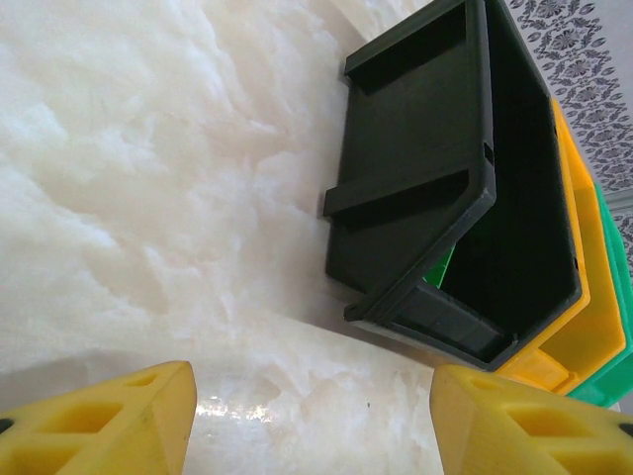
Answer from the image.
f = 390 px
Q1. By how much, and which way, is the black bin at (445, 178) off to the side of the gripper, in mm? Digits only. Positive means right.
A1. +47

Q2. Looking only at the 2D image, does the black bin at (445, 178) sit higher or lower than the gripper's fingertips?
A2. higher

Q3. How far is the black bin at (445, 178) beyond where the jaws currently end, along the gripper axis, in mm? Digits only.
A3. 65

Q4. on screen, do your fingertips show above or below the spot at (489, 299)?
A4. below

